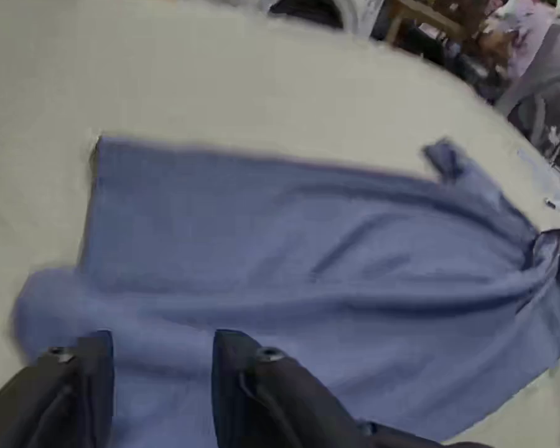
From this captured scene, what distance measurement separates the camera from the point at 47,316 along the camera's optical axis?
0.571 ft

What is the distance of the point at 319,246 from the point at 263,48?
498 mm

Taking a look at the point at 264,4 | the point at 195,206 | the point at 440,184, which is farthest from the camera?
the point at 264,4

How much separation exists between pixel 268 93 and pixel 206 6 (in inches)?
19.89

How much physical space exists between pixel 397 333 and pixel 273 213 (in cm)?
14.7

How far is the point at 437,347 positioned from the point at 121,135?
33.2 cm

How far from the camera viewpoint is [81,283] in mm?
201

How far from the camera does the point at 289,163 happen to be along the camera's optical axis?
364 mm

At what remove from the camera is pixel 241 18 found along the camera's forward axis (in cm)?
79.8

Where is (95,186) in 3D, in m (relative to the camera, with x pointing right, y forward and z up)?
(-0.147, 0.256, 0.029)

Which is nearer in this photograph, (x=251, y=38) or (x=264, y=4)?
(x=251, y=38)

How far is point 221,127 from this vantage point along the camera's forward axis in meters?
0.39

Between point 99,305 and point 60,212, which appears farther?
point 60,212

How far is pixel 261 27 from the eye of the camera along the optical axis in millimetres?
785

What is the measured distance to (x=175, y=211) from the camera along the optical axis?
276 millimetres

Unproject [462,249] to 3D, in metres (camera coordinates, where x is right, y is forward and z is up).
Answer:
(0.218, 0.398, -0.035)

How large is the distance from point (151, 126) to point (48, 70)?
0.568 ft

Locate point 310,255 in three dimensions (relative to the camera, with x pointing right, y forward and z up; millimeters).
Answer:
(26, 301, -26)

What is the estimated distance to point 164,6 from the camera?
70.0cm

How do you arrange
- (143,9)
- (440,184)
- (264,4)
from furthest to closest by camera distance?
(264,4) → (143,9) → (440,184)

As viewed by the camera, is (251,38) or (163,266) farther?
(251,38)

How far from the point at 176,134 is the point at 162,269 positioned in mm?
170

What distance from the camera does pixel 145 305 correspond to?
0.20 metres
